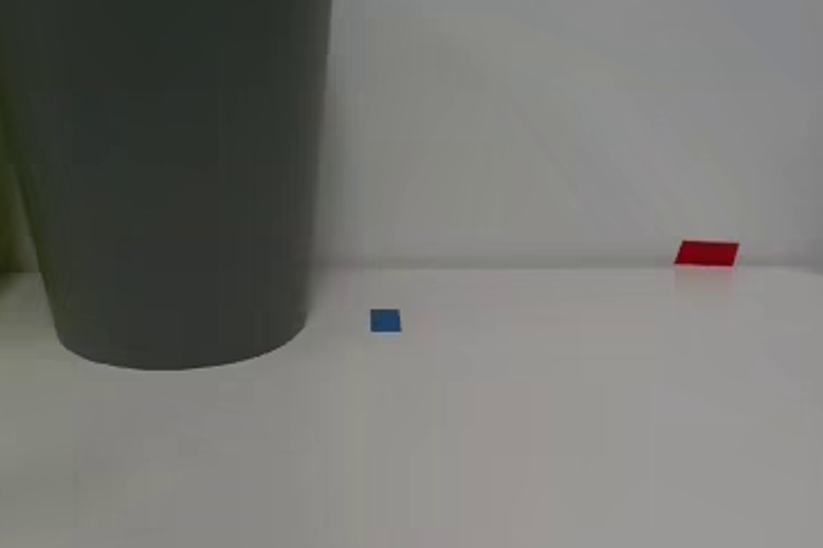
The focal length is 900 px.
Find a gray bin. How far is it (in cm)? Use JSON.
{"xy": [162, 126], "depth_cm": 43.3}
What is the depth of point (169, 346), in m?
0.498
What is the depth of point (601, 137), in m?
0.631
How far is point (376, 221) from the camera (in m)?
0.655
